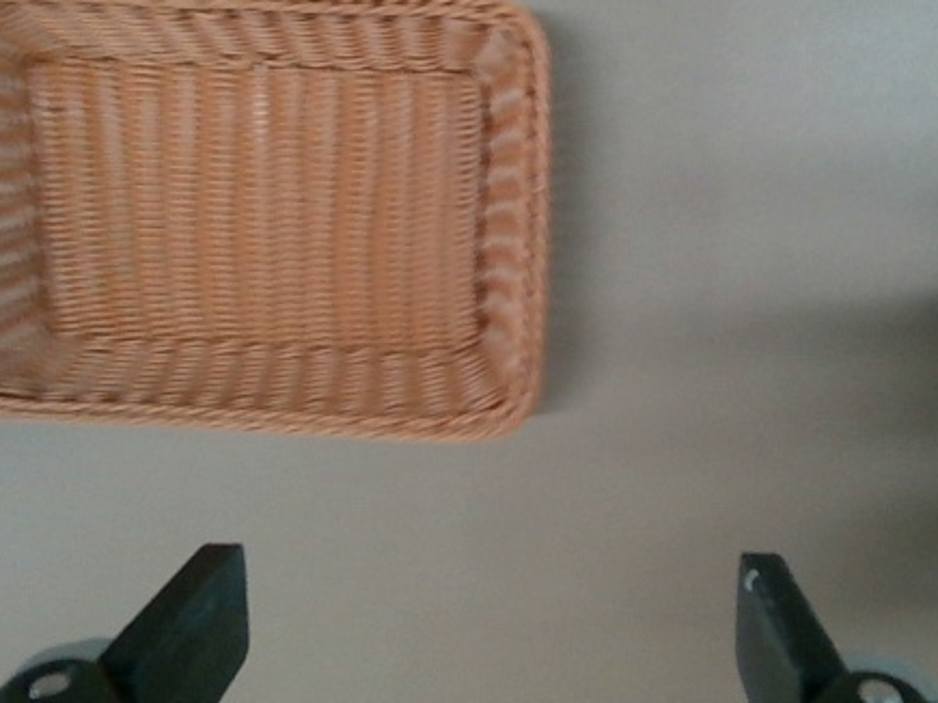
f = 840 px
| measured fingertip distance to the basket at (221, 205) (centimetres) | 41.4 |
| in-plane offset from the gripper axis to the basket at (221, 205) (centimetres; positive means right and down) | -19.1, -7.7 |
